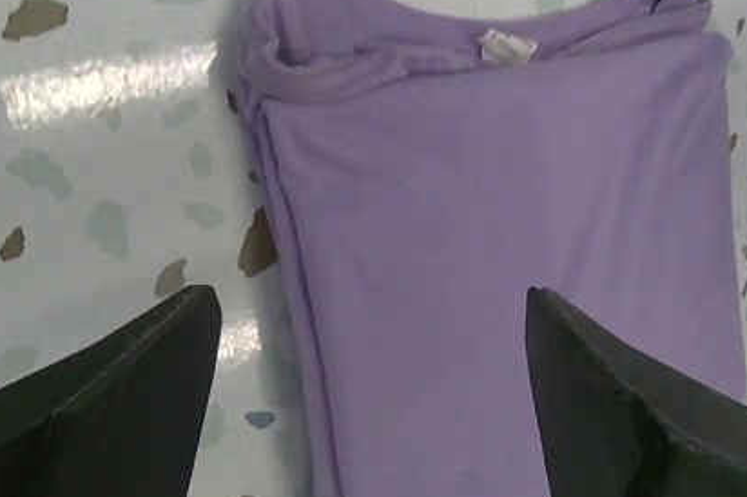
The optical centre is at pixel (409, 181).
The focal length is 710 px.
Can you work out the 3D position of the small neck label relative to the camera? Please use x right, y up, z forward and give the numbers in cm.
(3.9, 5.5, 29.3)
